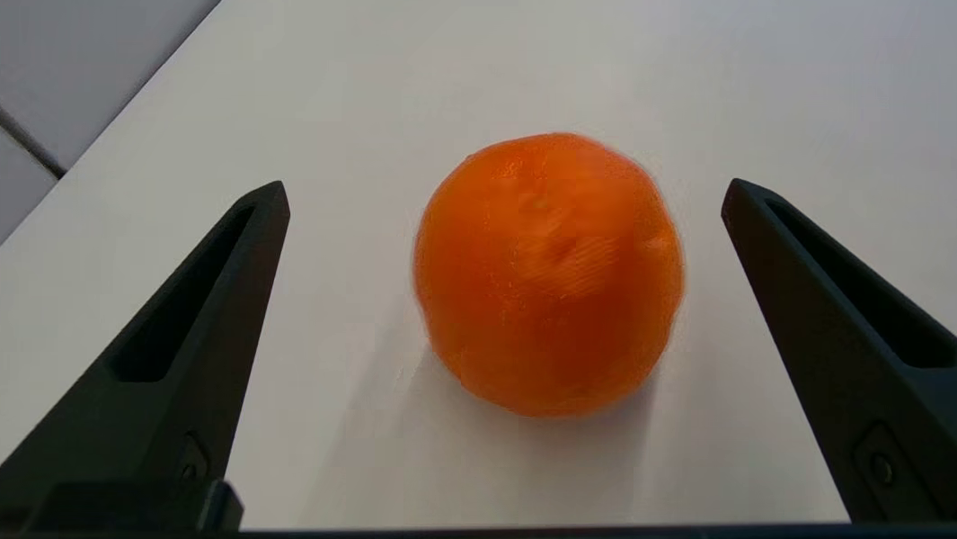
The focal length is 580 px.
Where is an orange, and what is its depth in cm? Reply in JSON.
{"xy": [546, 252], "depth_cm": 13.1}
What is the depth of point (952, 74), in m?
0.25
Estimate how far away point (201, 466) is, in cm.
7.7
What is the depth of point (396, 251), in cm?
21.8
